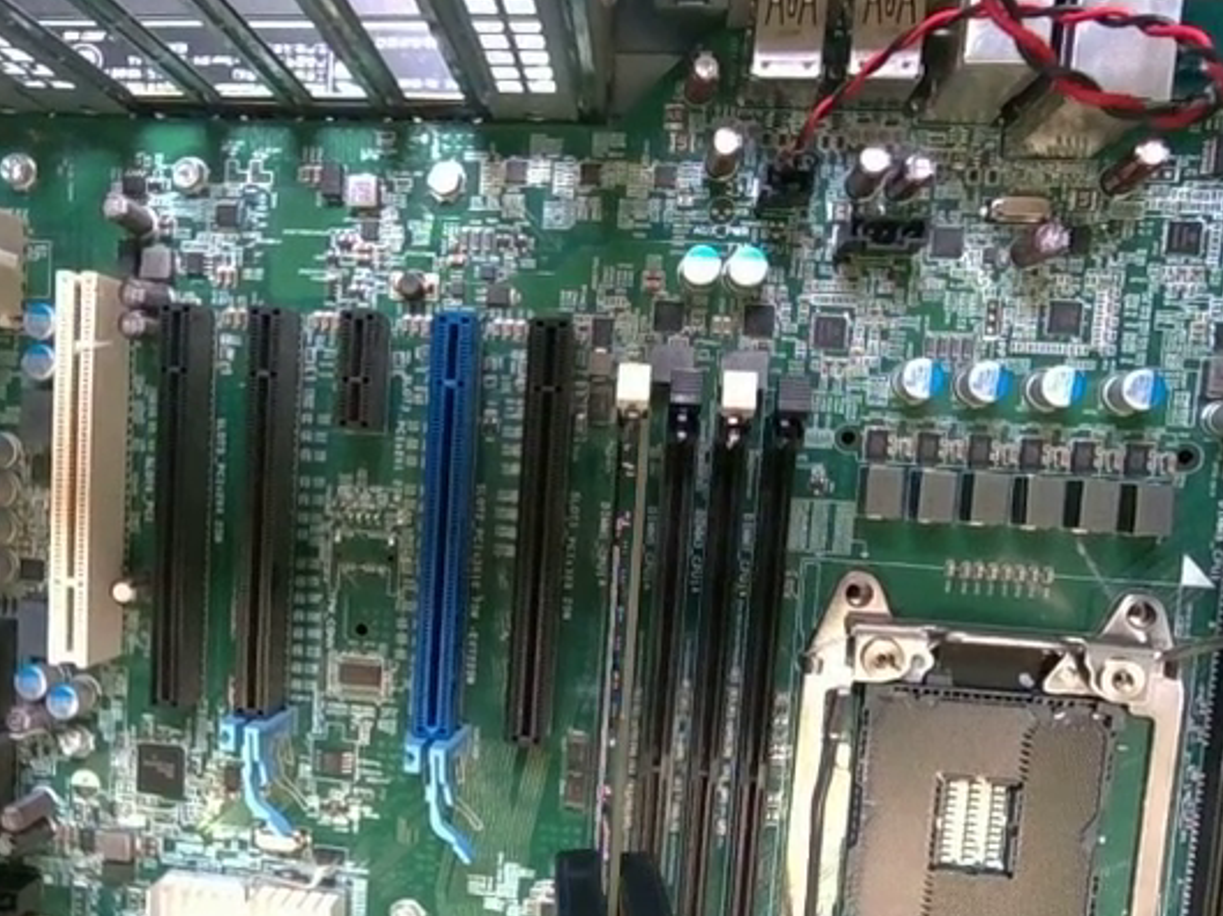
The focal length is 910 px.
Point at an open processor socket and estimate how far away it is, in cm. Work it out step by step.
Location: (988, 815)
Edges: (790, 795), (1168, 824)
Size in pixels = sqrt((1168 - 790)**2 + (824 - 795)**2) = 379 px
True size ~ 7.8 cm
Distance = focal length * true size / size in pixels = 910 * 7.8 / 379 = 18.7 cm
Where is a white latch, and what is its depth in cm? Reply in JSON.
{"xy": [634, 389], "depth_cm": 17.7}
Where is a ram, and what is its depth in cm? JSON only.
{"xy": [620, 667], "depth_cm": 19.8}
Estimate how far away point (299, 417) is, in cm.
20.5
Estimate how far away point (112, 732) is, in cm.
21.6
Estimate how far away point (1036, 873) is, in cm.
19.1
